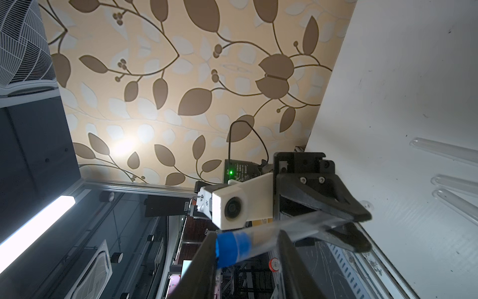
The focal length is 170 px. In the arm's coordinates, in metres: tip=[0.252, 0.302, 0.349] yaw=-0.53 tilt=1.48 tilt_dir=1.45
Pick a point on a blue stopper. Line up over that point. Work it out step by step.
Blue stopper: pixel (232, 248)
Where the gripper would land: right of the image
Error right in the image ≈ -0.002 m
Error up in the image ≈ -0.003 m
Image right, in the arm's axes = (cos(yaw), sin(yaw)) = (cos(-0.53), sin(-0.53)) = (0.863, -0.506)
Image up, in the arm's axes = (-sin(yaw), cos(yaw)) = (0.506, 0.863)
Move = error right × image right + error up × image up = -0.002 × (0.863, -0.506) + (-0.003) × (0.506, 0.863) = (-0.003, -0.002) m
New position = tip + move = (0.252, 0.302) + (-0.003, -0.002) = (0.249, 0.300) m
Distance to move = √((-0.003)² + (-0.002)²) = 0.004 m
Lined up to begin with (within 0.02 m)? 0.004 < 0.02, so yes
